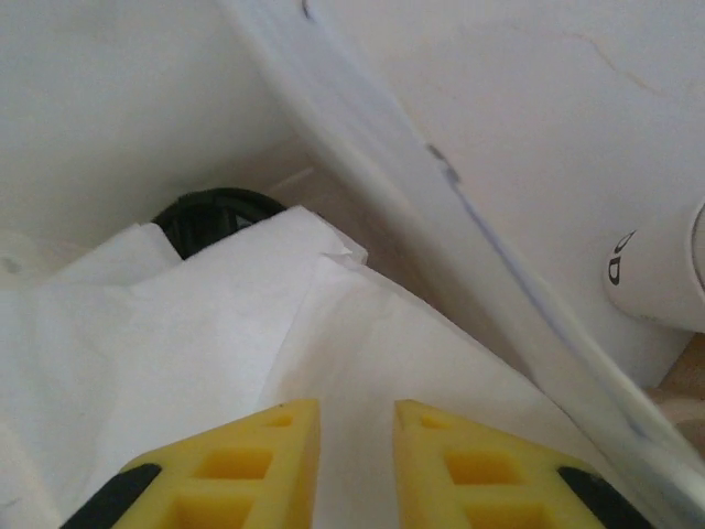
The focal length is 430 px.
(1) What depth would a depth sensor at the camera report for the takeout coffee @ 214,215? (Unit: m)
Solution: Roughly 0.194 meters.
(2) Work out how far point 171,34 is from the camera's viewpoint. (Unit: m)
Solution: Somewhere near 0.121 meters.
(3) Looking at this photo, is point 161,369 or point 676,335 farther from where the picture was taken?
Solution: That would be point 676,335.
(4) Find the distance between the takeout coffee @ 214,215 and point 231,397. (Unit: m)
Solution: That's roughly 0.096 meters.
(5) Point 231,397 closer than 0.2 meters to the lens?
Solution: yes
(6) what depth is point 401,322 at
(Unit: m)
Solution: About 0.110 meters from the camera.
